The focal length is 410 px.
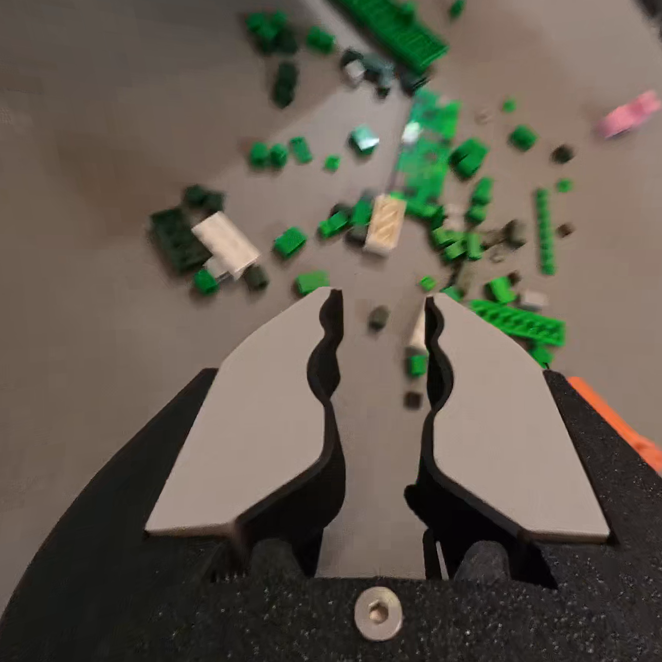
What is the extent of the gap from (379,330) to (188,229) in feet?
0.37

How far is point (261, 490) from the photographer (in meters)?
0.07

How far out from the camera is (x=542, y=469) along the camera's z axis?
0.220 ft

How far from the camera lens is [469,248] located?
241 millimetres

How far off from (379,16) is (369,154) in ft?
0.35

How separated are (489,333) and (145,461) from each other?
0.261 feet

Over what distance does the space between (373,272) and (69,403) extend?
0.528 feet

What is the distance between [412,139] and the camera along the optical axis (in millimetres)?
264

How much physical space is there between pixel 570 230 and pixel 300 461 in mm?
272

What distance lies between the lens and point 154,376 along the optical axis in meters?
0.21

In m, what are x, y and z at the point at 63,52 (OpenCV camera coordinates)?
(-0.145, -0.155, 0.251)

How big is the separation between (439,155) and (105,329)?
217 millimetres

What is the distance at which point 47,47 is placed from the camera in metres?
0.25

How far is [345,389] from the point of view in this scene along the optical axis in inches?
8.68

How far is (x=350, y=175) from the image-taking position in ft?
0.84

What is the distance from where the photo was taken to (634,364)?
0.25m

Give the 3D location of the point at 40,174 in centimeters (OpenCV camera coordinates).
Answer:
(-14.4, -8.0, 23.1)

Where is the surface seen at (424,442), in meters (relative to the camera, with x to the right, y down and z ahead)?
(0.018, 0.021, 0.075)
